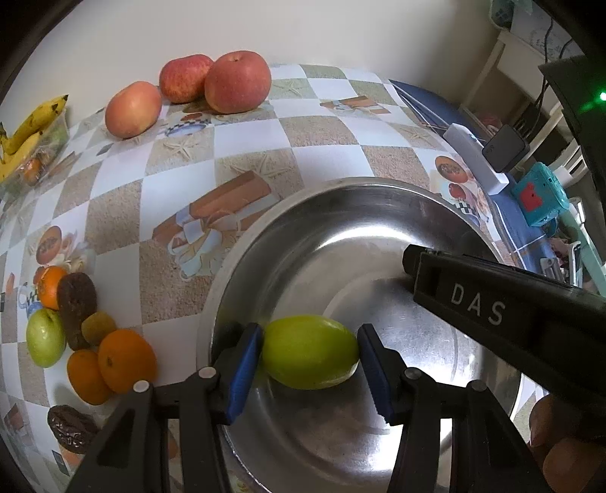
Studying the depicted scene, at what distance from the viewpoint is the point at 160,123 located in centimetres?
19.5

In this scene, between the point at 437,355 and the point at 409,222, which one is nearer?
the point at 437,355

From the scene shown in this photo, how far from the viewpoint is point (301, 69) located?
26.6 centimetres

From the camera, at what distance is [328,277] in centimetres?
15.0

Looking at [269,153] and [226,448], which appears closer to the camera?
[226,448]

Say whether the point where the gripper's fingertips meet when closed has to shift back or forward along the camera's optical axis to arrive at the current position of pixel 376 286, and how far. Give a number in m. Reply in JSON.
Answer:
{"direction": "forward", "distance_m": 0.024}

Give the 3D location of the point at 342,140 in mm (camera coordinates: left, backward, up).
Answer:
(-34, -196, 120)

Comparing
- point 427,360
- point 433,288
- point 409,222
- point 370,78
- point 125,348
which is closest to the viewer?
point 433,288

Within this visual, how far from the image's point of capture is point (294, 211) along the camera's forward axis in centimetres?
13.2

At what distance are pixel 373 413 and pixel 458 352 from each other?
0.271 ft

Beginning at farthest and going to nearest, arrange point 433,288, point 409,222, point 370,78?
point 370,78 → point 409,222 → point 433,288

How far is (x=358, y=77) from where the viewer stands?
27.8 cm

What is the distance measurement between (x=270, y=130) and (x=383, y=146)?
0.112 m

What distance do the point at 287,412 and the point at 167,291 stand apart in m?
0.105

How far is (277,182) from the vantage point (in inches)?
6.62

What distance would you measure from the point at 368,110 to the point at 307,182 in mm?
183

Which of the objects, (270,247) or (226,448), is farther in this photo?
(270,247)

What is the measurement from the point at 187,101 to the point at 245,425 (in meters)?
0.336

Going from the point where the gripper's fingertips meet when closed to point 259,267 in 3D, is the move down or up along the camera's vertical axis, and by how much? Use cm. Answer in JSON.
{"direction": "up", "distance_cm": 3.4}

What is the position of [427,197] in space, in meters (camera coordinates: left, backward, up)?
(-0.092, -0.155, 0.053)

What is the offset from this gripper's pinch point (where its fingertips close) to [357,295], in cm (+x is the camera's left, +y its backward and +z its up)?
(-3.4, -1.9, 1.6)

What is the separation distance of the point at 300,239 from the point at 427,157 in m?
0.182

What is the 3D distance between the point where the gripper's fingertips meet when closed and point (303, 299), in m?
0.019

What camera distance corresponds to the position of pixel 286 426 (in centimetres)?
11.0

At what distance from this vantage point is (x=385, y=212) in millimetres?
161

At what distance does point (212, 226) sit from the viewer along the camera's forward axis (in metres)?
0.151

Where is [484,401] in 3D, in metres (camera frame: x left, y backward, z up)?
(-0.060, -0.051, -0.046)
